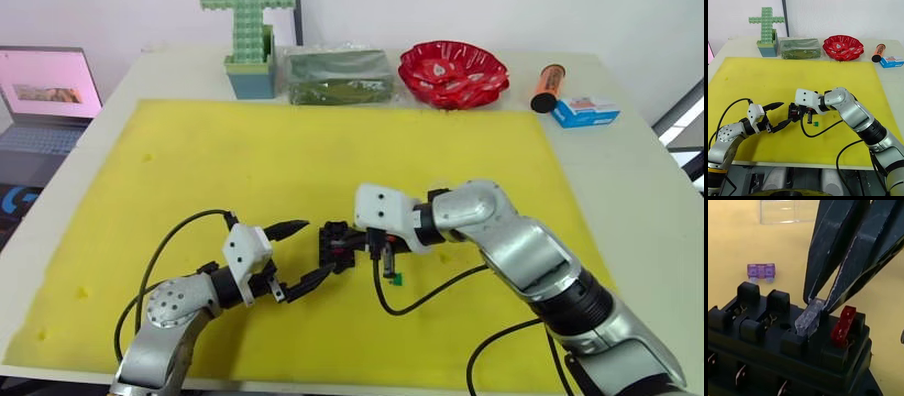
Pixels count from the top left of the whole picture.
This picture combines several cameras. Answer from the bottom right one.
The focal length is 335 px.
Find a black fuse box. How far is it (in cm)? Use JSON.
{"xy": [781, 368], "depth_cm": 12.6}
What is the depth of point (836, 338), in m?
0.118
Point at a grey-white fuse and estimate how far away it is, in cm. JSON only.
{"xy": [809, 317], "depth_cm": 13.0}
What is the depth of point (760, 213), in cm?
30.7
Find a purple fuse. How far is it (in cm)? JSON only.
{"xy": [761, 270], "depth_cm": 22.5}
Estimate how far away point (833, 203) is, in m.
0.129
